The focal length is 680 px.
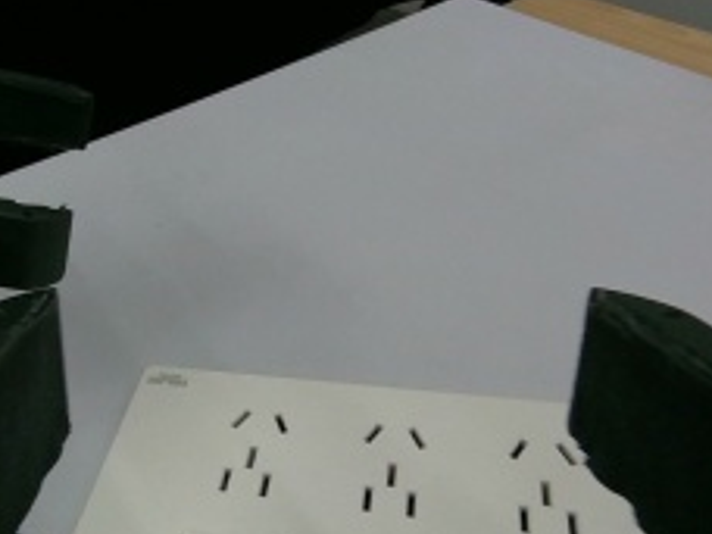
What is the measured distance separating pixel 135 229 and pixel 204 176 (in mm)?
54

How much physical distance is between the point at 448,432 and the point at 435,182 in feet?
0.565

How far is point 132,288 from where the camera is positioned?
306mm

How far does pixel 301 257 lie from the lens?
32.0 centimetres

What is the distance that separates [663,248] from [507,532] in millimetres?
174

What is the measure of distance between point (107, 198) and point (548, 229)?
228mm

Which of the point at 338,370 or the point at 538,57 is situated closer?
the point at 338,370

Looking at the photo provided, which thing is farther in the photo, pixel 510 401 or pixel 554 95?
pixel 554 95

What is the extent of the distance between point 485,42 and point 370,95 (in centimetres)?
10.2

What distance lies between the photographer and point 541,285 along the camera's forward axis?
11.85 inches

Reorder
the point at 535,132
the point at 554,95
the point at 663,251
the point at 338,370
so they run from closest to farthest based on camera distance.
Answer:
the point at 338,370 < the point at 663,251 < the point at 535,132 < the point at 554,95

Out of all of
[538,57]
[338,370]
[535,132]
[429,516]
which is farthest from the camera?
[538,57]

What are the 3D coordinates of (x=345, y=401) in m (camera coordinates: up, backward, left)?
(-0.045, -0.228, 0.004)

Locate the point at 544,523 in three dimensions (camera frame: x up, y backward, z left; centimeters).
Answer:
(-7.1, -19.5, -5.1)

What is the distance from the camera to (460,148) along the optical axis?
0.384 metres

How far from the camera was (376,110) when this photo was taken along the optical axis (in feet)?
1.375

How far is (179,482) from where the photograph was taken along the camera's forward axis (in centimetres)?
20.6

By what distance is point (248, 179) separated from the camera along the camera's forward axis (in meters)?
0.370

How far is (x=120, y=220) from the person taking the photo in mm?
347

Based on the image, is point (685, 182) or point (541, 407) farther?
point (685, 182)

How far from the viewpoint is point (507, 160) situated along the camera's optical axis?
0.373 meters

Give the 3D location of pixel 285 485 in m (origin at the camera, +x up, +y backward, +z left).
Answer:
(-0.067, -0.204, 0.022)

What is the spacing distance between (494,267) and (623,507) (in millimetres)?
131
